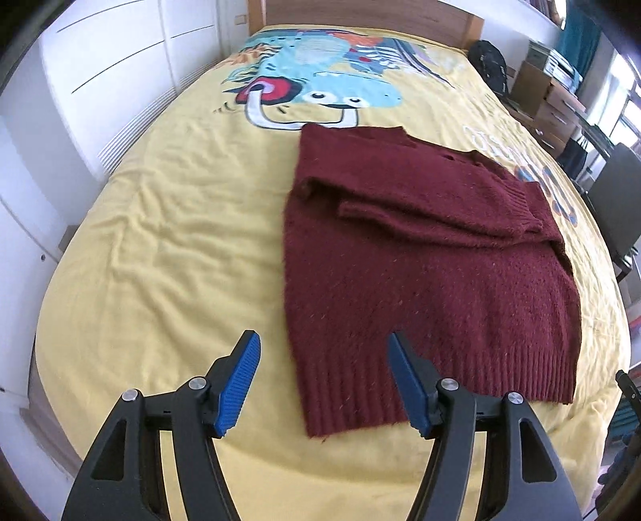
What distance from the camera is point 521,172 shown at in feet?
1.330

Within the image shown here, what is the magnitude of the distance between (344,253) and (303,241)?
1.89 inches

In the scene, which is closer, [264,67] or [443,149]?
[443,149]

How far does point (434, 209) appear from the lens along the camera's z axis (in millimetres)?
279

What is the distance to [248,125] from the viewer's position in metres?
0.420

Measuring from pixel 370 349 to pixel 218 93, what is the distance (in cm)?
75.7

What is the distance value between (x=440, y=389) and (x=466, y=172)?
37.6cm

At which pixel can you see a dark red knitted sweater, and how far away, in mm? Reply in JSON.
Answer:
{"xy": [424, 256], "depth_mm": 278}

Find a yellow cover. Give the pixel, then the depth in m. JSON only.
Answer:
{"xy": [168, 249], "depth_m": 0.288}

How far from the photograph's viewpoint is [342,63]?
69.2 centimetres

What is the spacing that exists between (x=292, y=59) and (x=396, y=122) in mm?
636

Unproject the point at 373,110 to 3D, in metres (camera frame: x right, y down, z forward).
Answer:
(0.118, -0.358, 0.463)

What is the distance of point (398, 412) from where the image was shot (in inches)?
7.87

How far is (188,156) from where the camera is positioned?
0.378 meters

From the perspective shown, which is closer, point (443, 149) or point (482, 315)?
point (482, 315)

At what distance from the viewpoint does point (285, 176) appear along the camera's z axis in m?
0.345

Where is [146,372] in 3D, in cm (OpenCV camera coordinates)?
(-20.2, 12.0, 21.1)

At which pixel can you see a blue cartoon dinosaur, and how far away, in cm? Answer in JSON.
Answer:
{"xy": [341, 86], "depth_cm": 53.8}

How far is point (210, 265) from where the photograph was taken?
0.273m
